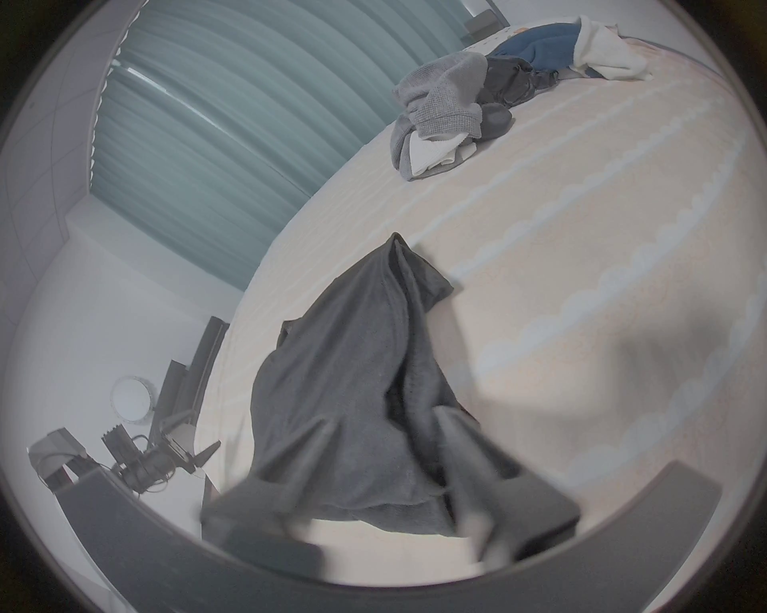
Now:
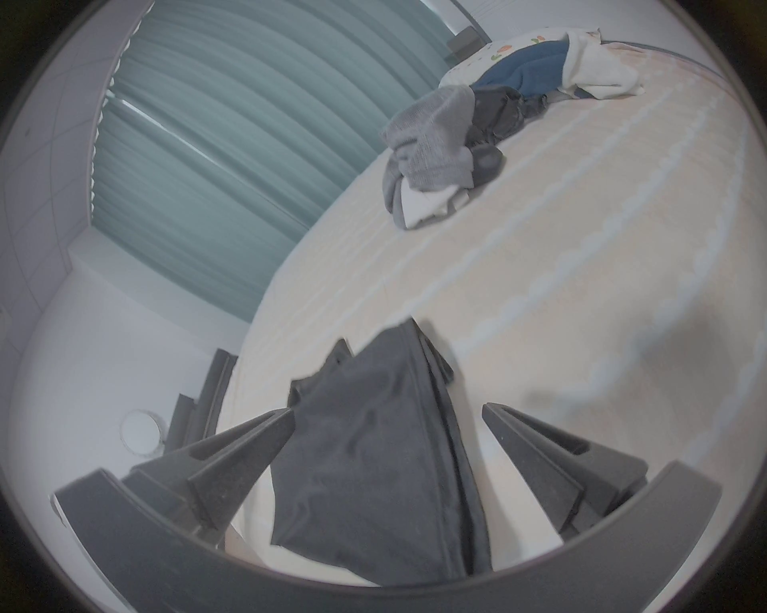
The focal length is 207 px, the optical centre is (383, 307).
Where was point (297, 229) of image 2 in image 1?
[299, 197]
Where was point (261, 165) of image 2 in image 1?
[267, 131]
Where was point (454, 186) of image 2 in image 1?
[463, 134]
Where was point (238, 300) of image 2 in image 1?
[235, 269]
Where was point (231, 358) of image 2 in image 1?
[224, 325]
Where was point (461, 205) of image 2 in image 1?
[468, 156]
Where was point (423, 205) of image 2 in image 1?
[430, 154]
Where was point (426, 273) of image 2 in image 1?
[430, 211]
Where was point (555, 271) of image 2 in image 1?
[558, 200]
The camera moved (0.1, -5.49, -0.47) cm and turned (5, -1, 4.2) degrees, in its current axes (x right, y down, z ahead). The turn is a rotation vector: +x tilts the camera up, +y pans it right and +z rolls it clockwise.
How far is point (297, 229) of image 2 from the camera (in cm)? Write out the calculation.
Same point in image 1: (299, 197)
Lens distortion: too large to triangulate
Depth ≈ 152.8 cm
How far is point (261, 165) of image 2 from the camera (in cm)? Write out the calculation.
Same point in image 1: (267, 131)
Lens distortion: too large to triangulate
Depth ≈ 113.7 cm
